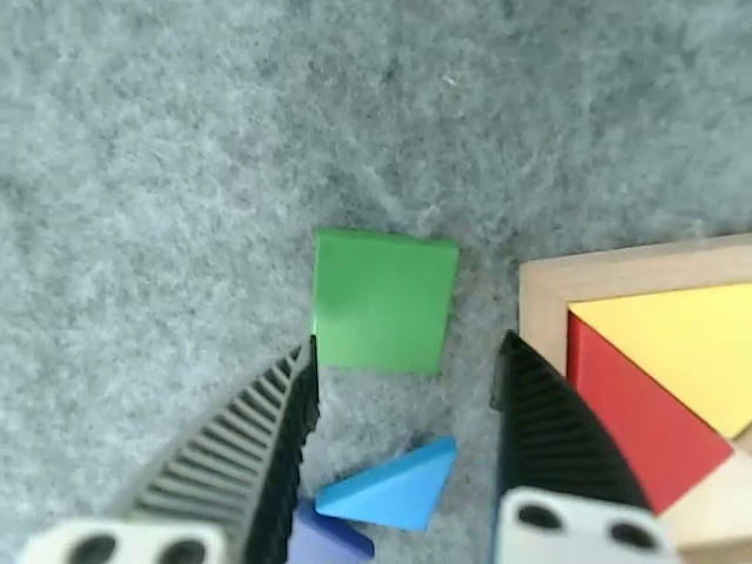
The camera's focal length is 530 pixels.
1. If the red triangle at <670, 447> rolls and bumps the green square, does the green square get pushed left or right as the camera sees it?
left
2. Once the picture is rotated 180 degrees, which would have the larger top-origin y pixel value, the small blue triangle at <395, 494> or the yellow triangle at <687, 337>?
the yellow triangle
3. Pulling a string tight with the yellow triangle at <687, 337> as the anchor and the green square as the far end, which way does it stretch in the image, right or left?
left
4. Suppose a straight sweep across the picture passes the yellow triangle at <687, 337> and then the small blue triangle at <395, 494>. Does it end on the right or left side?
left
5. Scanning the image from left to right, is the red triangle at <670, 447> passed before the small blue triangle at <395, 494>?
no
